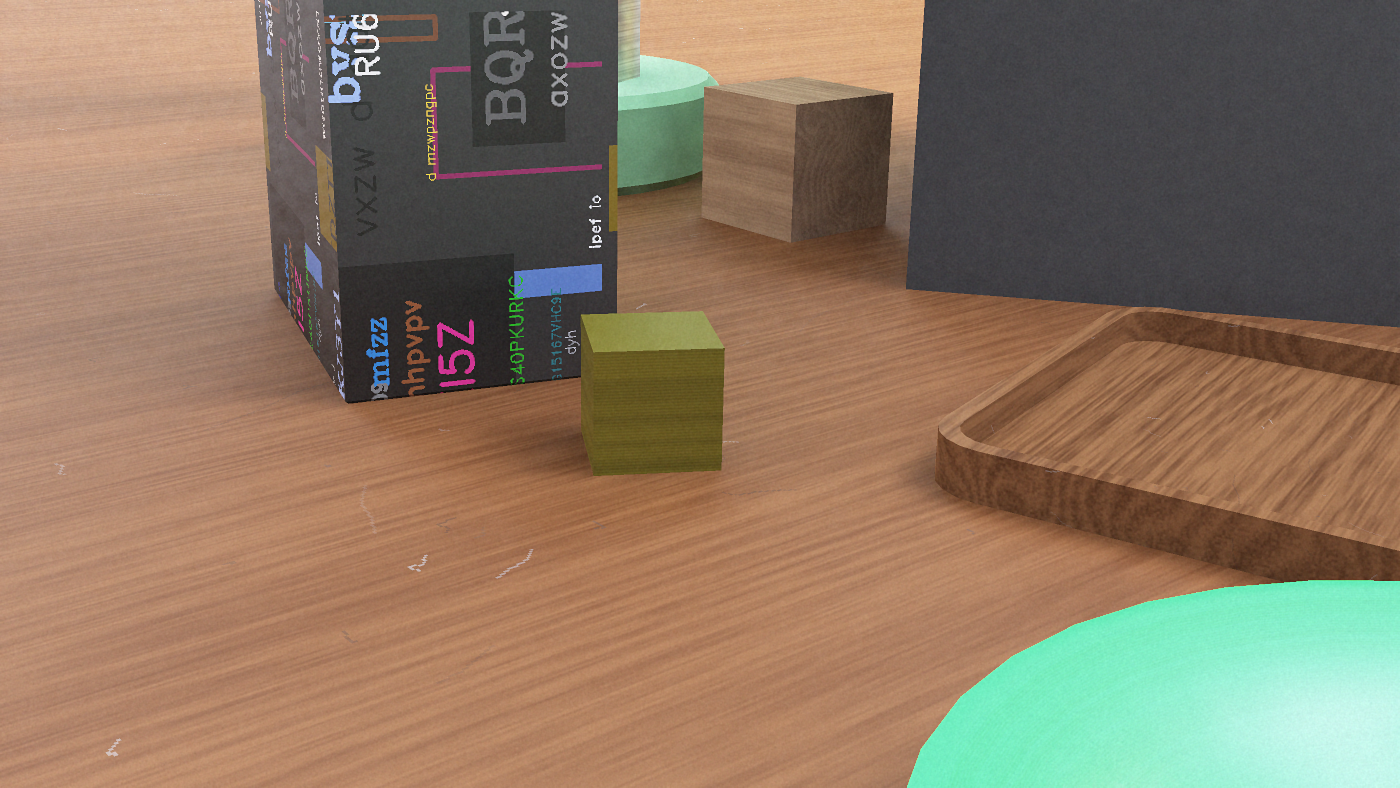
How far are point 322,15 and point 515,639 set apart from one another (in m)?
0.15

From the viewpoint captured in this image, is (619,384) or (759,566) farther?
(619,384)

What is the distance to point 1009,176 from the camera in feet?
1.44

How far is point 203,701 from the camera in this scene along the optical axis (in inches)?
9.15

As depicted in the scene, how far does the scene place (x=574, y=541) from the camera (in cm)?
28.8

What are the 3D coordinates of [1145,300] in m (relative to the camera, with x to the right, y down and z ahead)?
(0.123, -0.026, 0.440)

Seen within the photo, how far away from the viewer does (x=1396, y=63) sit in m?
0.41

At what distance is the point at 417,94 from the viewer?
1.107 ft

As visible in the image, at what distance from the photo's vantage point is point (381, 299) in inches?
13.72

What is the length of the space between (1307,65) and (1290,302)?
0.208ft

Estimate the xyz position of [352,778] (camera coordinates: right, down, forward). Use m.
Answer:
(-0.047, 0.052, 0.214)

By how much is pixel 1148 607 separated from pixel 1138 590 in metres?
0.06

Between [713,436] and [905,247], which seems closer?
[713,436]

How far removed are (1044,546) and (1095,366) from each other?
10.2 cm

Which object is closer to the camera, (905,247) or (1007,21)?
(1007,21)

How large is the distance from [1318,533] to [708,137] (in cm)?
29.2

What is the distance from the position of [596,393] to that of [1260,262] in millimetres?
212

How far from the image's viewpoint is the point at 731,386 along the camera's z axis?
14.59 inches

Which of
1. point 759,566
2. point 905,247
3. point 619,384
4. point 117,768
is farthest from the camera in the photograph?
point 905,247

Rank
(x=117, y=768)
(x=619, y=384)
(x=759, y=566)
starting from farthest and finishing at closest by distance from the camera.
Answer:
(x=619, y=384) > (x=759, y=566) > (x=117, y=768)

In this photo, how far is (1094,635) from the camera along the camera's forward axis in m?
0.21

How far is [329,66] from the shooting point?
12.93 inches

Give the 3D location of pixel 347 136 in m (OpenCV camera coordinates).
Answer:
(-0.074, -0.054, 0.334)
